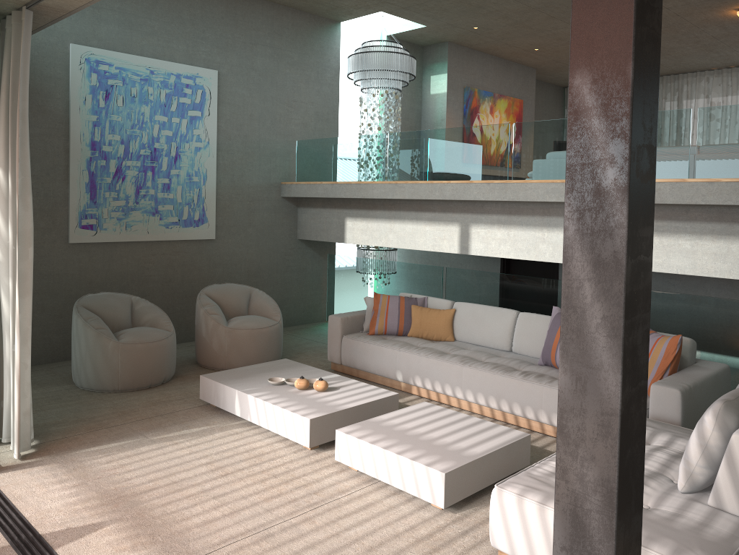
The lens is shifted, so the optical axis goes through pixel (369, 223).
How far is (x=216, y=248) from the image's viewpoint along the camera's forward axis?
25.8 ft

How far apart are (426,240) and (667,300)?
2.52 meters

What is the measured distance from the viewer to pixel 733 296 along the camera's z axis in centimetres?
646

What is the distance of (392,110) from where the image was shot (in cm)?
923

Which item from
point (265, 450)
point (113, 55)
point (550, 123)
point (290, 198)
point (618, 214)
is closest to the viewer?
point (618, 214)

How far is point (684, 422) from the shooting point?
412 centimetres

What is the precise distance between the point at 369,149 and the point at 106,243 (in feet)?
10.3

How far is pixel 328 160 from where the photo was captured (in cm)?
817

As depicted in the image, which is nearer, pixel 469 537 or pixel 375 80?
pixel 469 537

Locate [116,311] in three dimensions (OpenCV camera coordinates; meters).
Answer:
(-2.41, 0.83, 6.08)

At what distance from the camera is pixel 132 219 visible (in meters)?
7.07

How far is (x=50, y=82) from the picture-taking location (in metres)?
6.44

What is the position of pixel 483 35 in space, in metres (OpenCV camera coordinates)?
(1.73, -2.86, 9.72)

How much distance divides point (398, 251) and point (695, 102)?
21.6ft

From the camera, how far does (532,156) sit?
609cm

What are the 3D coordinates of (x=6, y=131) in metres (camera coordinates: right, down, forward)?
(-2.44, -0.62, 4.28)

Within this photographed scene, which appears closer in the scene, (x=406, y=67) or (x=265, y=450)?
(x=265, y=450)

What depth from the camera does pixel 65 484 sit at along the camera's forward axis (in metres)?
3.82

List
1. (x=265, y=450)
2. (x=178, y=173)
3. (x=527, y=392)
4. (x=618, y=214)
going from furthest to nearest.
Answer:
(x=178, y=173) > (x=527, y=392) > (x=265, y=450) > (x=618, y=214)

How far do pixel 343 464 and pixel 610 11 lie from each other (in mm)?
3687

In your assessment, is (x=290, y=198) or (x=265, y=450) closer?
(x=265, y=450)

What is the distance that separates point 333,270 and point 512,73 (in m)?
5.17

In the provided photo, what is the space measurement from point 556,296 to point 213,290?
3631 millimetres
